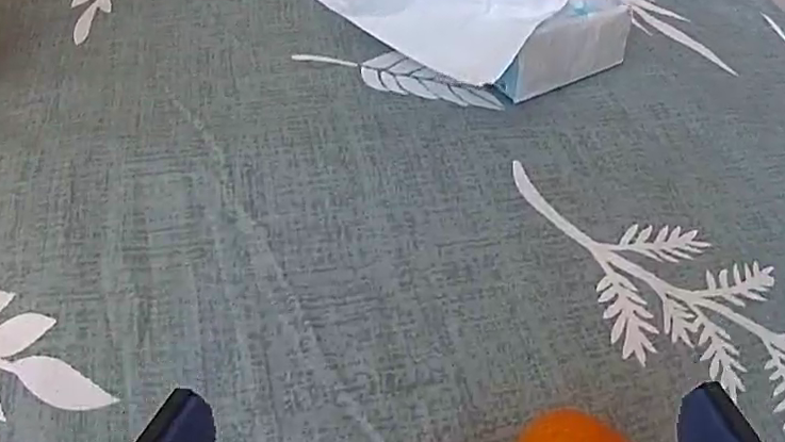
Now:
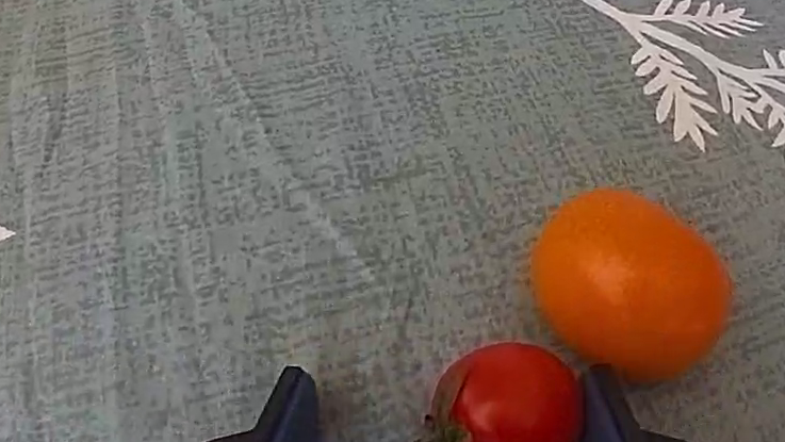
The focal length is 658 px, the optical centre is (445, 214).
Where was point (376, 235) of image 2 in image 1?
[399, 430]
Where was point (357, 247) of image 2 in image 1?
[385, 438]
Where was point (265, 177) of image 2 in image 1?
[317, 378]
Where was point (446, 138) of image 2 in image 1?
[451, 355]
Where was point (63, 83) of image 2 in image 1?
[148, 273]
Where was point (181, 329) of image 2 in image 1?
out of view
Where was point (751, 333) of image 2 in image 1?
out of view
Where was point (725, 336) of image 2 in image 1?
out of view
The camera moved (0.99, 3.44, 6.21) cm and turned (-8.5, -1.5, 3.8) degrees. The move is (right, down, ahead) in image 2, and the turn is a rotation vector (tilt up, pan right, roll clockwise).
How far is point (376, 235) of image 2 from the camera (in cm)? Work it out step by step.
Match in image 1: (399, 430)
Lens distortion: too large to triangulate
Depth by eye: about 15.1 cm
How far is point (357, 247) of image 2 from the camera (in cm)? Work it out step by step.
Match in image 1: (385, 438)
Lens distortion: too large to triangulate
Depth by eye: about 14.9 cm
